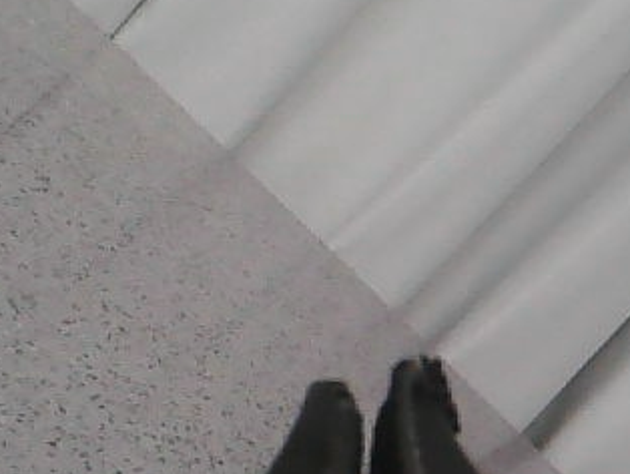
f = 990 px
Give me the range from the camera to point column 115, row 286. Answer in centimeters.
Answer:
38.8 centimeters
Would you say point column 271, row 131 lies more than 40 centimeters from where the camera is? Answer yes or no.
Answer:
yes
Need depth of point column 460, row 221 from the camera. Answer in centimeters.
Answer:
66.4 centimeters
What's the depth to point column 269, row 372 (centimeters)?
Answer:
44.4 centimeters
